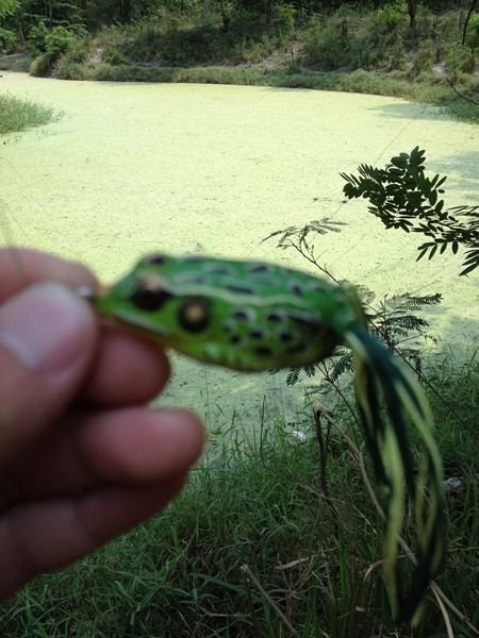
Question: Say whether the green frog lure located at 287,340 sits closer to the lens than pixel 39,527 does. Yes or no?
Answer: yes

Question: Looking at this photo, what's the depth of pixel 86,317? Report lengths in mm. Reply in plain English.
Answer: Pixel 86,317 is at a depth of 213mm.

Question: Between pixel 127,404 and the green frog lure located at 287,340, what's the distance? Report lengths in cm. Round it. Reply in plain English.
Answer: The straight-line distance between pixel 127,404 and the green frog lure located at 287,340 is 5cm.

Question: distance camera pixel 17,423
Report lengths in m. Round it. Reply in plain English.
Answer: Pixel 17,423 is at a depth of 0.21m.

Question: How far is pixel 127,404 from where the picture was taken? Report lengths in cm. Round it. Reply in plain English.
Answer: In this image, the depth of pixel 127,404 is roughly 22cm.

